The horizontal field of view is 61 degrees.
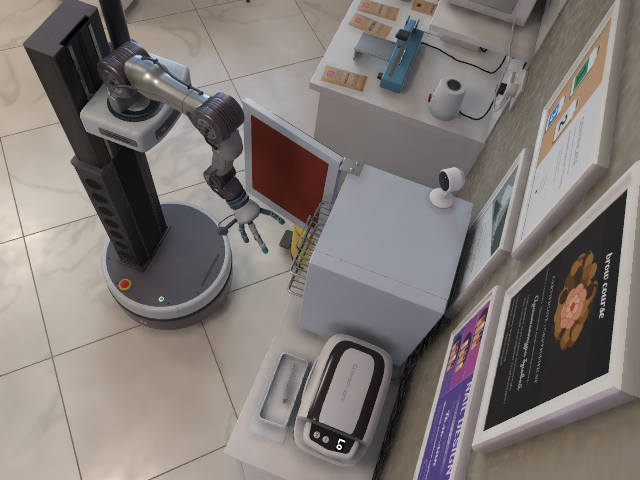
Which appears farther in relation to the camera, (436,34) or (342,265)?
(436,34)

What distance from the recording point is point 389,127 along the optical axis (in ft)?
6.166

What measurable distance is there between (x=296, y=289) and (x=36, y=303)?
1314 mm

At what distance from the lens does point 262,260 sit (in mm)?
2510

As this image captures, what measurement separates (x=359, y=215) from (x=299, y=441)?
0.560 m

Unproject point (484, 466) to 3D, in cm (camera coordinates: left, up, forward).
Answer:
(-21.5, -29.6, 71.2)

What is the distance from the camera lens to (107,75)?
4.226 ft

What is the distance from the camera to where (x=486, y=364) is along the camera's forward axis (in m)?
0.850

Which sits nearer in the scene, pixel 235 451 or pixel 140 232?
pixel 235 451

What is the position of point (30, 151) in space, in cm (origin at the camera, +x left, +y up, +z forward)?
(142.0, 43.4, 266.7)

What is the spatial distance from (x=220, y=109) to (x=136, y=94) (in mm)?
339

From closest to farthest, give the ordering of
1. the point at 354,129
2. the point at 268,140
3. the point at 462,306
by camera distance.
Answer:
the point at 462,306 < the point at 268,140 < the point at 354,129

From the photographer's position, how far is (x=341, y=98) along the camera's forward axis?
184.7 cm

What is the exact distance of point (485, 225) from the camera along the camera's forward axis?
1.221 meters

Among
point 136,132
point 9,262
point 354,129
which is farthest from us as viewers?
point 9,262

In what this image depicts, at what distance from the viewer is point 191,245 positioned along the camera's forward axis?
224.3cm

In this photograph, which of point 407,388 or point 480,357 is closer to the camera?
point 480,357

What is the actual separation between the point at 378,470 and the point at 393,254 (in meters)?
0.649

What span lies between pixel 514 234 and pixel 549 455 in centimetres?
52.4

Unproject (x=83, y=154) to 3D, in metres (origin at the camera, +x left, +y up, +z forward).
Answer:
(0.681, 0.246, 1.565)

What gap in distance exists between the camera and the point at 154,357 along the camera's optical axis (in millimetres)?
2249

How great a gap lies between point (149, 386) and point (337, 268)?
1329 millimetres

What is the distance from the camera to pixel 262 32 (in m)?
3.223
